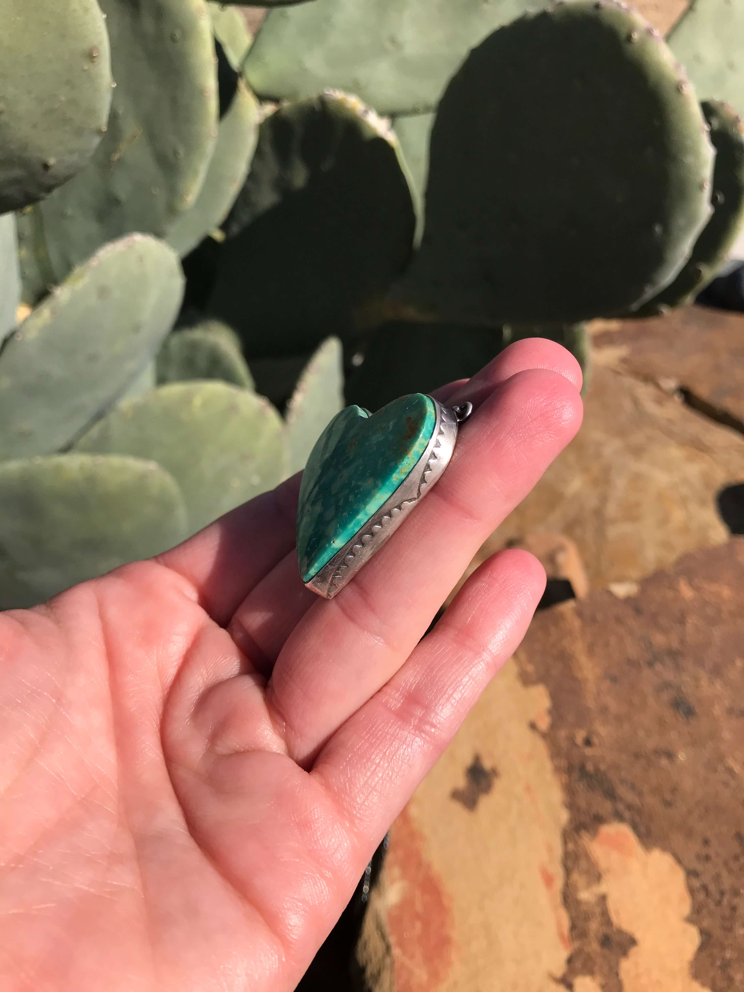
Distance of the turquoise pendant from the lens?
0.186 m

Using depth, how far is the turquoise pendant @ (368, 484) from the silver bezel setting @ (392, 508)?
0.005 m

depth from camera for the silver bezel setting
0.185 m

